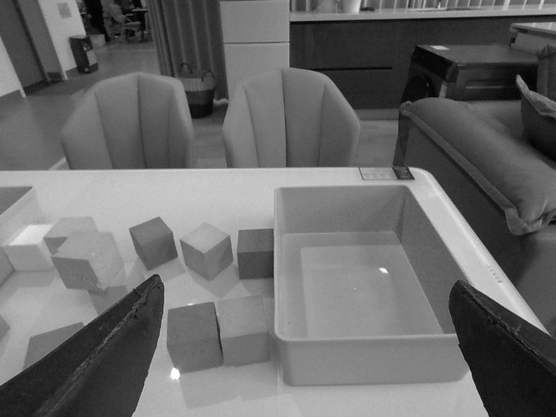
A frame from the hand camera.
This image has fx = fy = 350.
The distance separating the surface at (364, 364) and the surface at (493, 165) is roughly 37.4 inches.
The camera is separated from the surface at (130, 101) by 45.4 inches.
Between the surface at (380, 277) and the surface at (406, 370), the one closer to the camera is the surface at (406, 370).
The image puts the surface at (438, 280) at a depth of 19.8 inches.
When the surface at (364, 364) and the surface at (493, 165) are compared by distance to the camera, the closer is the surface at (364, 364).
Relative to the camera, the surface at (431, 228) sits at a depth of 20.7 inches.
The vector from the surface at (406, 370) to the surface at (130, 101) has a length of 44.7 inches.
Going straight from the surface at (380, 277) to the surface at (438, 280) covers 3.9 inches.
